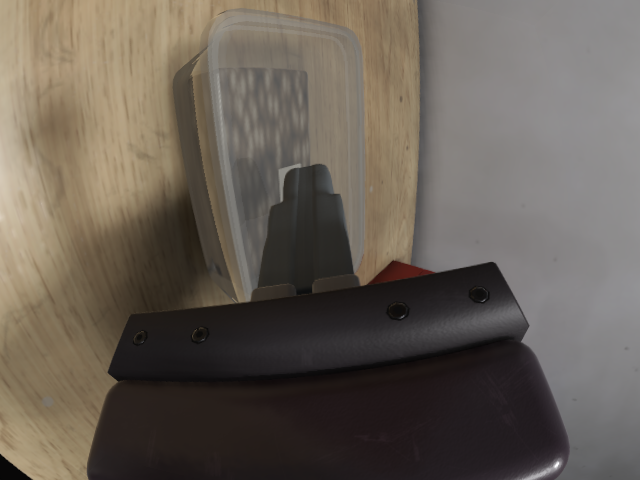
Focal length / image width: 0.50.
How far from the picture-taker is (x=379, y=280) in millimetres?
456

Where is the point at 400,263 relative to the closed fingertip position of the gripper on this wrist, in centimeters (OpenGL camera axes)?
(13.4, -6.2, -35.0)

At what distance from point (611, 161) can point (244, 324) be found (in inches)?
20.47

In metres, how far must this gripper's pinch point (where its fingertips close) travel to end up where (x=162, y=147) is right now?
0.093

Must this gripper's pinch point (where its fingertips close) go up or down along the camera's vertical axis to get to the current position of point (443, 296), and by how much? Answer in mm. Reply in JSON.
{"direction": "down", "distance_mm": 35}

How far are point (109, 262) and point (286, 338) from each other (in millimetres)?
144

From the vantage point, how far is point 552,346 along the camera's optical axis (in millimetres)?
473

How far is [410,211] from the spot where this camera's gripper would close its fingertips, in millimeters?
412

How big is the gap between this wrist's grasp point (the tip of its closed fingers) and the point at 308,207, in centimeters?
3.8

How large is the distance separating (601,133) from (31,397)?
649 millimetres

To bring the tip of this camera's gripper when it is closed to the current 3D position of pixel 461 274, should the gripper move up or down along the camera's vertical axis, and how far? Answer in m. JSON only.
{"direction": "down", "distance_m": 0.031}

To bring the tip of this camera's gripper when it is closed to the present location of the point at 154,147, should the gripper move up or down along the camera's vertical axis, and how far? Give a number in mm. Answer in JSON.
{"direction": "up", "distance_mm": 29}

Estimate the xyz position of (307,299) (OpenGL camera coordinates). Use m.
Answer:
(-0.003, -0.013, -0.068)

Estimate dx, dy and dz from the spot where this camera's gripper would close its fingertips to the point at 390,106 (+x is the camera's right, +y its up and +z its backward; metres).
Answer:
(0.096, 0.150, -0.230)

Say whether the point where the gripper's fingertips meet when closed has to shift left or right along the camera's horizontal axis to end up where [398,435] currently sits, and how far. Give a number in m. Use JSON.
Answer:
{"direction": "right", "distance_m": 0.016}

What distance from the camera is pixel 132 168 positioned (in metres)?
0.151

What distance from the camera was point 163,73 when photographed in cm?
14.8

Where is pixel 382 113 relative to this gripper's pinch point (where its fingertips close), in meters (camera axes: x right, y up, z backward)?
(0.082, 0.134, -0.216)

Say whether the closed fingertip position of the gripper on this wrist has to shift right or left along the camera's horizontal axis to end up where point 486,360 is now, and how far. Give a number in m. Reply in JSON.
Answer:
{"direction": "right", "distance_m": 0.033}

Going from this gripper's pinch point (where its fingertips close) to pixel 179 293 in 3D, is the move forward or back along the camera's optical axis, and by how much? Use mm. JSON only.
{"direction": "forward", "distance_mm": 46}
